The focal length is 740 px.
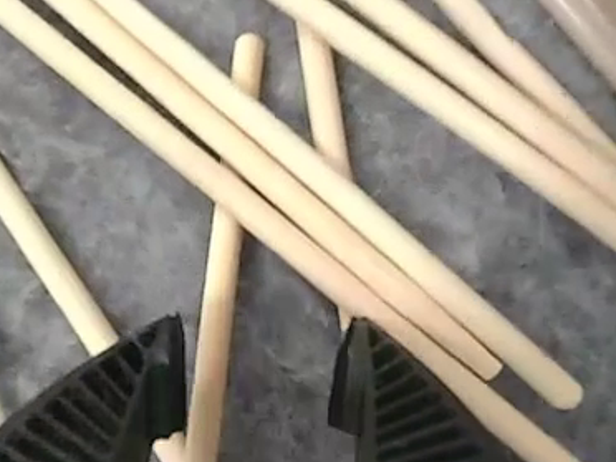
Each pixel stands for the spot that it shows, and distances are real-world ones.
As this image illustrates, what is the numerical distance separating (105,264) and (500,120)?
0.07m

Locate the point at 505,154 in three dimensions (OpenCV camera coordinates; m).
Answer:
(0.034, -0.013, 0.134)

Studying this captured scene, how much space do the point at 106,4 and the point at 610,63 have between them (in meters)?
0.09

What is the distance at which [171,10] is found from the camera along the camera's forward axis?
0.456 ft

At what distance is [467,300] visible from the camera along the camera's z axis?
5.15 inches

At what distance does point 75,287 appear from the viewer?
0.430ft

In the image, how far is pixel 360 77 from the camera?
0.14 m

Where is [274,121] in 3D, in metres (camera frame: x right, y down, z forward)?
(-0.006, -0.019, 0.133)

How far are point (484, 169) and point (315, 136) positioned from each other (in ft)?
0.10

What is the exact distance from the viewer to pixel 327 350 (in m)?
0.13

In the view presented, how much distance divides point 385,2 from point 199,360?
0.237ft

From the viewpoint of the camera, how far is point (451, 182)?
0.14m

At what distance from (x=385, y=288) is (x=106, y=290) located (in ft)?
0.16

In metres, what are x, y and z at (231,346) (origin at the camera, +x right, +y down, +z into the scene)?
(-0.014, 0.021, 0.133)

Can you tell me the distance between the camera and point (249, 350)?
133 millimetres

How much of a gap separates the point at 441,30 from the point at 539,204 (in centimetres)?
3.6

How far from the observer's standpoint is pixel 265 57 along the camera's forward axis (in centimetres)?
13.9

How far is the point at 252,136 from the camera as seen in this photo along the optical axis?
0.13 meters
